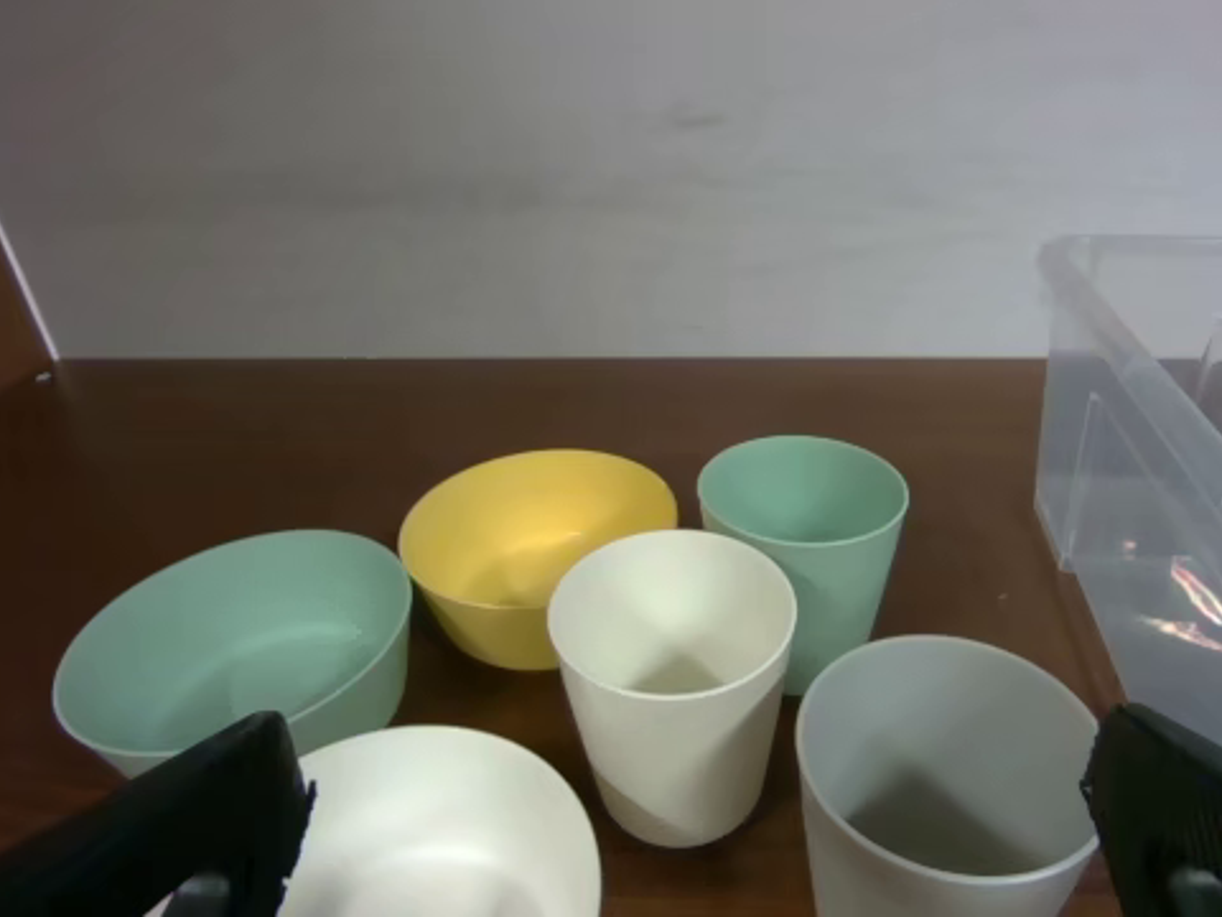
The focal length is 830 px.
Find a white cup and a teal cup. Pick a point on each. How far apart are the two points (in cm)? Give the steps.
White cup: at (670, 607), depth ≈ 29.8 cm
Teal cup: at (800, 495), depth ≈ 35.1 cm
Difference in the image plane ≈ 6.5 cm
Depth difference = 35.1 - 29.8 = 5.3 cm
Distance = sqrt(difference in the image plane^2 + depth difference^2) = sqrt(6.5^2 + 5.3^2) = 8.4 cm
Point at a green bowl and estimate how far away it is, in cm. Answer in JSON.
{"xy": [263, 627], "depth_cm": 35.6}
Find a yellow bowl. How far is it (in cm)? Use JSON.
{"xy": [507, 523], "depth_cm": 41.1}
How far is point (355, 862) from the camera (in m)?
0.25
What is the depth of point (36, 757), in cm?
31.0
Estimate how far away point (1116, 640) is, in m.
0.34
